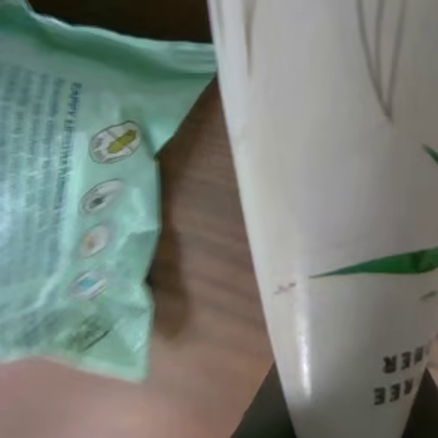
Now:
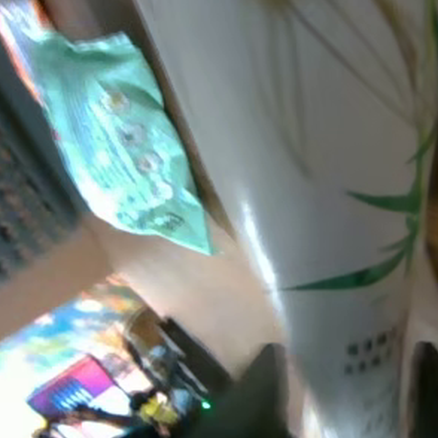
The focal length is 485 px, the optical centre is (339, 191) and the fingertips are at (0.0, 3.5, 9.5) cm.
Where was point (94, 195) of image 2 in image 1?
out of view
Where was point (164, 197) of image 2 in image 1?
[86, 297]
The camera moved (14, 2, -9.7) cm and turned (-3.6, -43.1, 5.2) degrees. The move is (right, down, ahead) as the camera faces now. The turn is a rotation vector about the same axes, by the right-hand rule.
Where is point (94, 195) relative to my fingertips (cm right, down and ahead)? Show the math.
In image 1: out of view, so can't triangulate
Depth ≈ 24.4 cm
Right of the camera = (x − centre x) × depth ÷ focal length = (94 − 339) × 24.4 ÷ 485 = -12.3 cm
Down from the camera = (y − centre y) × depth ÷ focal length = (195 − 191) × 24.4 ÷ 485 = 0.2 cm
From the fingertips = (right, down, depth) − fingertips = (-12.3, 0.2, 24.4) − (0.0, 3.5, 9.5) = (-12.3, -3.3, 14.9) cm
If I closed now, would that point be between the fingertips? no
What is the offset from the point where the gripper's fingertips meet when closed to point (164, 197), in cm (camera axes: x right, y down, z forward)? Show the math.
In image 1: (86, 297)
Lens distortion: small
Without the rotation = (86, 297) rotated by (3.6, 43.1, -5.2) degrees = (483, 262)
Parallax in x = 483 − 164 = 319 px
Pixels from centre = 483 − 339 = 144 px
Depth = (focal length × move right − pixels from centre × move ahead) ÷ parallax = (485 × 14 − 144 × (-9.7)) ÷ 319 = (6790 − (-1396.8)) ÷ 319 = 8186.8 ÷ 319 = 25.7 cm
Right of the camera = (x − centre x) × depth ÷ focal length = (164 − 339) × 25.7 ÷ 485 = -9.3 cm
Down from the camera = (y − centre y) × depth ÷ focal length = (197 − 191) × 25.7 ÷ 485 = 0.3 cm
From the fingertips = (right, down, depth) − fingertips = (-9.3, 0.3, 25.7) − (0.0, 3.5, 9.5) = (-9.3, -3.2, 16.2) cm
If I closed now, would that point be between the fingertips? no
